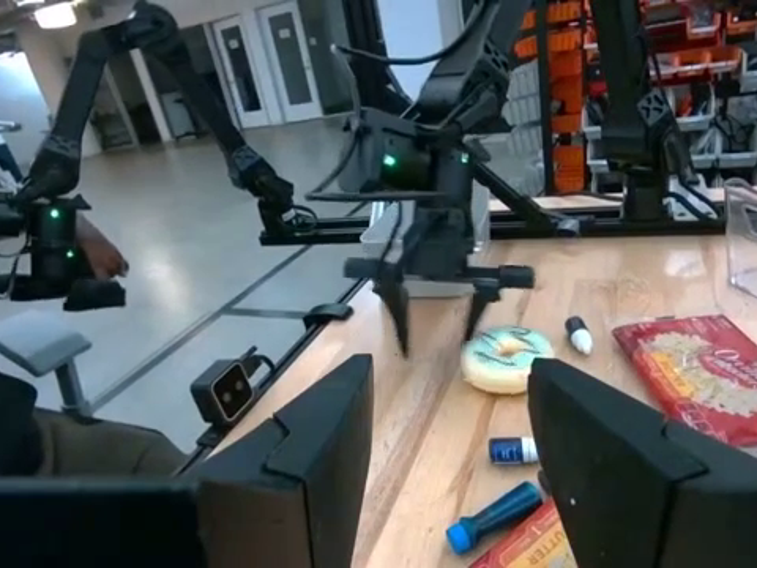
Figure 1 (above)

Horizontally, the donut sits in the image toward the right.
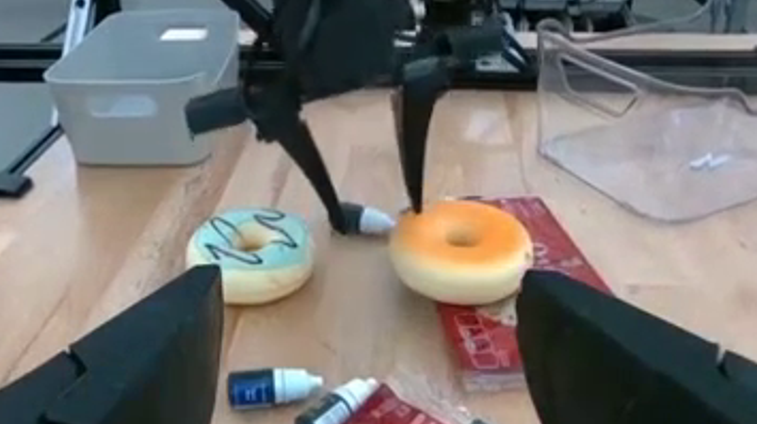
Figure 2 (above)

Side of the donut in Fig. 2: left.
